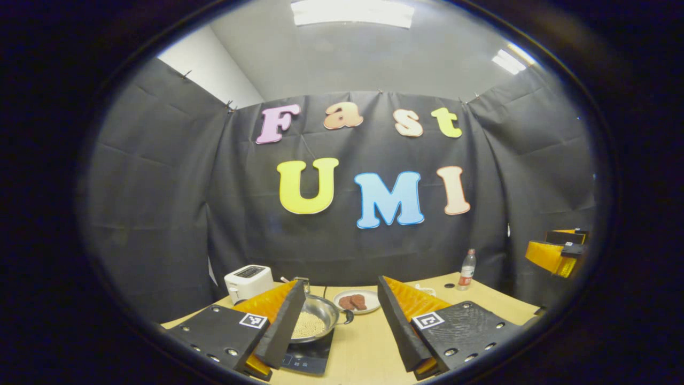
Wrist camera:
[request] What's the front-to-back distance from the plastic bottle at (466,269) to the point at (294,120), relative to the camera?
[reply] 504 millimetres
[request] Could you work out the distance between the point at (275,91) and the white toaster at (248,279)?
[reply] 2899 millimetres
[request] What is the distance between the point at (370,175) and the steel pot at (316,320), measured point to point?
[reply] 829 millimetres
